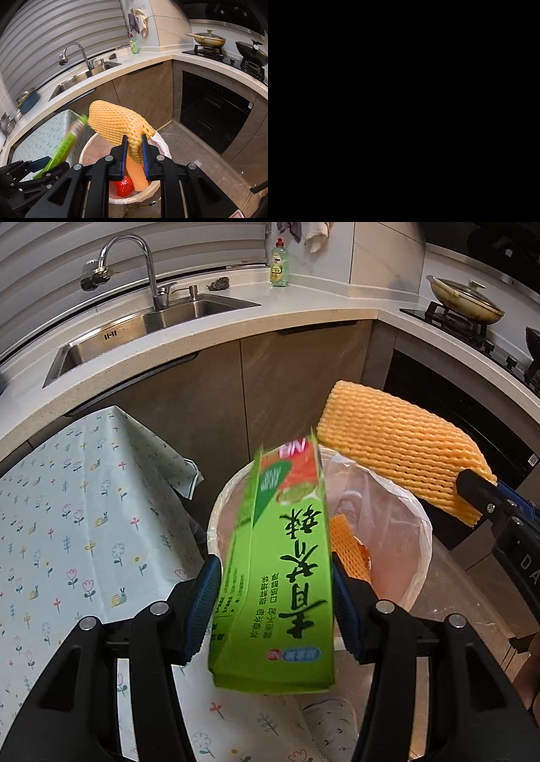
Comparing how far the sink located at (87, 75) and the oven located at (213, 114) are from the camera, the nearer is the oven.
In this image, the surface at (202, 143) is behind the red wrapper located at (124, 186) by roughly 59.6 centimeters.
In this image, the depth of the bin located at (93, 142) is roughly 31.5 centimeters.
The camera sees the surface at (104, 170) at a depth of 6.3 centimeters.
Between the surface at (93, 176) and the faucet located at (84, 54), the object deeper in the scene is the faucet located at (84, 54).
Seen from the camera, the surface at (184, 136) lies at a depth of 100.0 centimeters.
